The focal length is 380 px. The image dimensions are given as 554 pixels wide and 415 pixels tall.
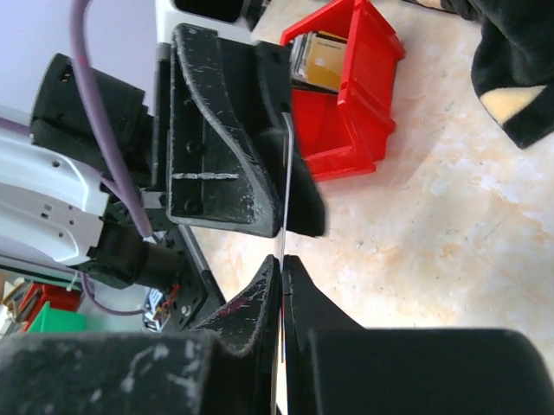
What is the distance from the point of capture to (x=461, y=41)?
13.21 inches

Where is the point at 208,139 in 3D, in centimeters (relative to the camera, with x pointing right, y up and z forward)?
(-3.4, 3.4, 19.0)

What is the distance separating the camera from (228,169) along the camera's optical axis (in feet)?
0.56

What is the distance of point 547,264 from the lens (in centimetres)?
22.4

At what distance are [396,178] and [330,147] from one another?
0.345 feet

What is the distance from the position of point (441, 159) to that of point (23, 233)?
43.0 cm

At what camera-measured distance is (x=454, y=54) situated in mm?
337

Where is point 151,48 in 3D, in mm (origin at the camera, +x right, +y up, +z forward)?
(-228, 290, 695)

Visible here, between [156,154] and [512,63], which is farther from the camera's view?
[512,63]

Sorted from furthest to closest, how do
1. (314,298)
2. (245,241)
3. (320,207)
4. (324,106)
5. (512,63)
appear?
(245,241)
(324,106)
(512,63)
(320,207)
(314,298)

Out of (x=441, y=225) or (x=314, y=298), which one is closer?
(x=314, y=298)

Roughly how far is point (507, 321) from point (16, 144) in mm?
400

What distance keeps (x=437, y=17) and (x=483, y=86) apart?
0.13m

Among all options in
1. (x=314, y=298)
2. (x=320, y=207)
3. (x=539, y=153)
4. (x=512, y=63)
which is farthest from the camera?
(x=512, y=63)

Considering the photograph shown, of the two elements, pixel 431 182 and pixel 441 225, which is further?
pixel 431 182

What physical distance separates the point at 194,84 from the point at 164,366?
16.2 cm

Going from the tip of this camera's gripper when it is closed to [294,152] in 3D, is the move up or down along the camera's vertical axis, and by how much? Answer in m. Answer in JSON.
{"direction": "up", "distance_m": 0.046}

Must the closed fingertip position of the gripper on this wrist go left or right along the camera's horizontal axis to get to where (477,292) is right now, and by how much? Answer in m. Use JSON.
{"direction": "right", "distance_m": 0.135}

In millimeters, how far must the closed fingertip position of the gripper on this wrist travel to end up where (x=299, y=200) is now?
25

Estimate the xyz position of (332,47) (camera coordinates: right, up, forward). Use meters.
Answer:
(0.057, 0.163, 0.378)

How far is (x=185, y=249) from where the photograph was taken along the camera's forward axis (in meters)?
0.57

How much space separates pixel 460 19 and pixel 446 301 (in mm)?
266

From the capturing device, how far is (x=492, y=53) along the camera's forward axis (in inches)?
11.10

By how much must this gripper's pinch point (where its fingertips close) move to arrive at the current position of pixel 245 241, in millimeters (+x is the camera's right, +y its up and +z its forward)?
(-43, -22, 333)

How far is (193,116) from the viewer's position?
0.631 ft

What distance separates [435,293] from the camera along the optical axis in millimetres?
272

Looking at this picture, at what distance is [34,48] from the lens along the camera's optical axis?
2.050ft
